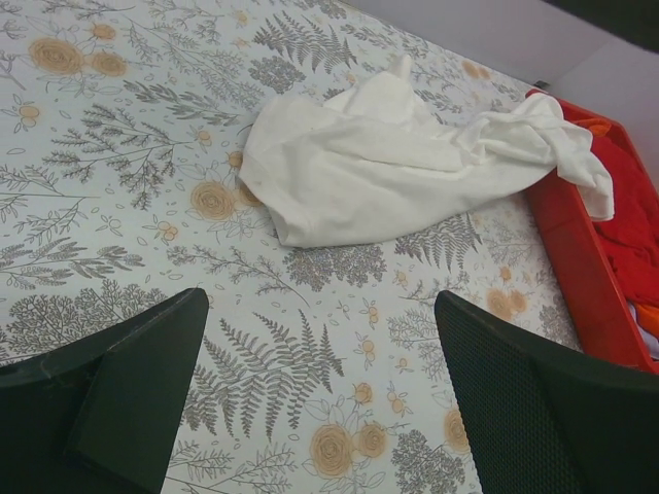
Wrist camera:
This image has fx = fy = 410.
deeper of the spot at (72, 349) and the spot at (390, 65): the spot at (390, 65)
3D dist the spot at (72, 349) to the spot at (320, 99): 45.8 centimeters
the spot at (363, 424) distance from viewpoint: 35.3 centimeters
